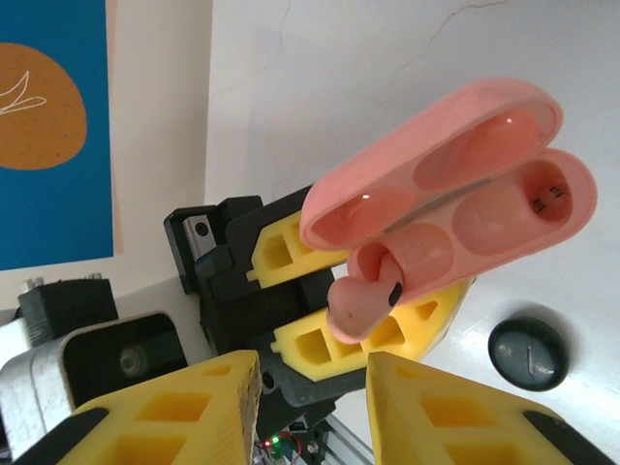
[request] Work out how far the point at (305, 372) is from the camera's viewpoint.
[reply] 13 centimetres
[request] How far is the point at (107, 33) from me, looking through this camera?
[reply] 54 centimetres
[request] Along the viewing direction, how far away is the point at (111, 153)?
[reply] 59 centimetres
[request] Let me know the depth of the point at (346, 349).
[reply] 12 centimetres
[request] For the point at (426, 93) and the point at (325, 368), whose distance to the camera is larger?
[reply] The point at (426, 93)
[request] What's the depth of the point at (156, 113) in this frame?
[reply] 61 centimetres
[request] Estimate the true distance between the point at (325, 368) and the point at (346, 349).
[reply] 1 centimetre
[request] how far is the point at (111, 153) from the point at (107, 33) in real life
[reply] 17 centimetres
